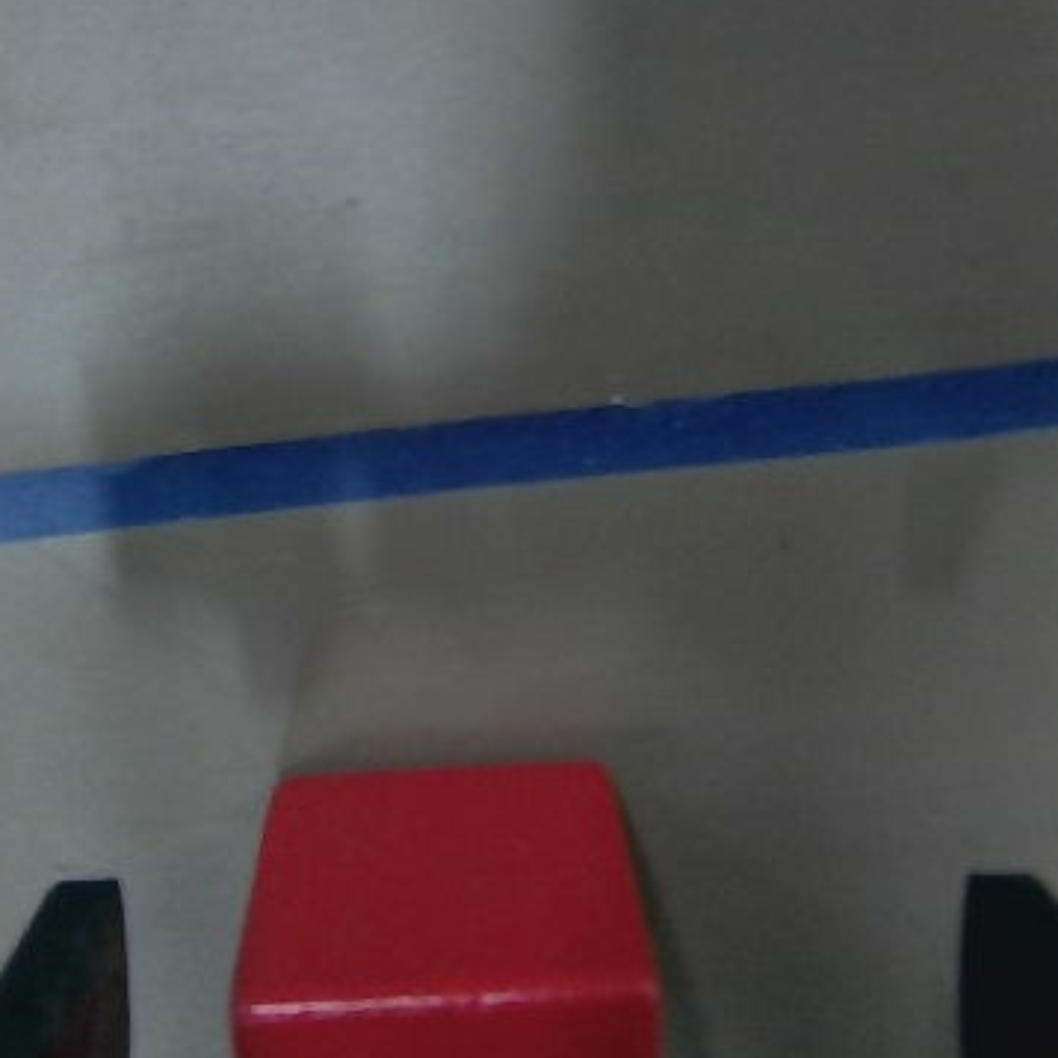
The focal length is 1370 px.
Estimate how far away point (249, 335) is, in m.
0.181
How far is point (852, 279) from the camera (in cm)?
17.8
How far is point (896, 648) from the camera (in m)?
0.194
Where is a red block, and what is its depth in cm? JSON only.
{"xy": [444, 961], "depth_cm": 16.1}
